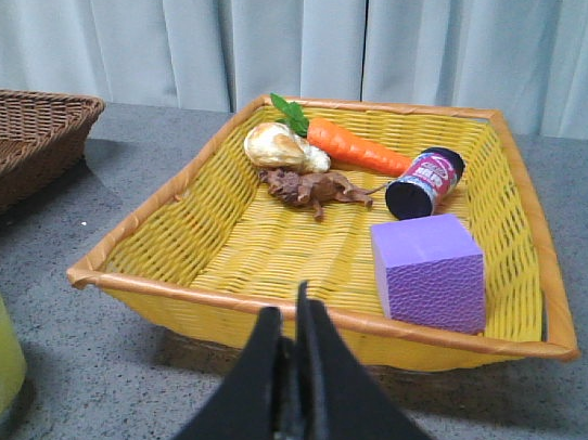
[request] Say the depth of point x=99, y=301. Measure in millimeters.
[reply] Around 425 millimeters
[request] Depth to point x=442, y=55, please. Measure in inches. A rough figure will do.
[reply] Around 27 inches
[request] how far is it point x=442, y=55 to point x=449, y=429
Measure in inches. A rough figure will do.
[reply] Around 20 inches
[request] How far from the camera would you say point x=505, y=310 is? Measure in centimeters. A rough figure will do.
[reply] Around 35 centimeters
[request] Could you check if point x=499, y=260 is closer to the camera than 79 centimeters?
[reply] Yep
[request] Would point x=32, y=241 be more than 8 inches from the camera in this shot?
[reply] Yep
